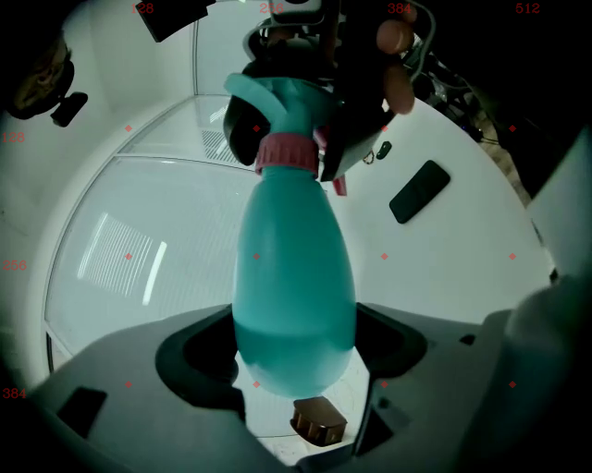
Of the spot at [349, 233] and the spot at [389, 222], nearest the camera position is the spot at [389, 222].
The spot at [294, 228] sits 3in from the camera.
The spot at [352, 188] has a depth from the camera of 20in.
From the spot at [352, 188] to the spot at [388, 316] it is 21in.
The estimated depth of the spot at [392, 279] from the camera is 11in.
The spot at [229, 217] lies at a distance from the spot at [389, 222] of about 24in.
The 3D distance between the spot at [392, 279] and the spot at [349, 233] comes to 9in.
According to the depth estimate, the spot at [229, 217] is 23in from the camera.
